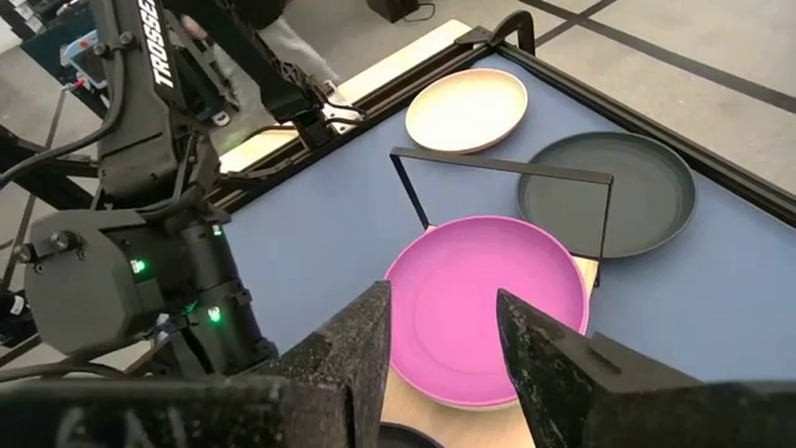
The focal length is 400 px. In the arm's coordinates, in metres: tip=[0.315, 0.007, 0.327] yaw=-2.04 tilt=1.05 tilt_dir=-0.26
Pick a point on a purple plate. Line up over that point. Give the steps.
Purple plate: pixel (485, 299)
Spot straight below the gripper: below the picture
Error right in the picture ≈ -0.017 m
Error up in the picture ≈ 0.130 m
Picture right, in the arm's axes = (cos(yaw), sin(yaw)) = (cos(-2.04), sin(-2.04)) = (-0.452, -0.892)
Picture up, in the arm's axes = (-sin(yaw), cos(yaw)) = (0.892, -0.452)
Move = error right × picture right + error up × picture up = -0.017 × (-0.452, -0.892) + 0.130 × (0.892, -0.452) = (0.124, -0.044) m
Goal = tip + move = (0.315, 0.007) + (0.124, -0.044) = (0.439, -0.037) m
Length of the move = √(0.124² + (-0.044)²) = 0.132 m
Lined up before the move (within 0.02 m)? 0.132 ≥ 0.02, so no
